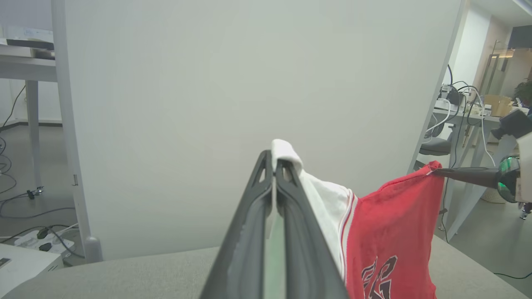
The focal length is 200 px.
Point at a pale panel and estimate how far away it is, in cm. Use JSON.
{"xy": [249, 83], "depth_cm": 58.2}
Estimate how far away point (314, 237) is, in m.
0.061
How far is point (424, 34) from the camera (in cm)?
67.9
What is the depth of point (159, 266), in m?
0.416
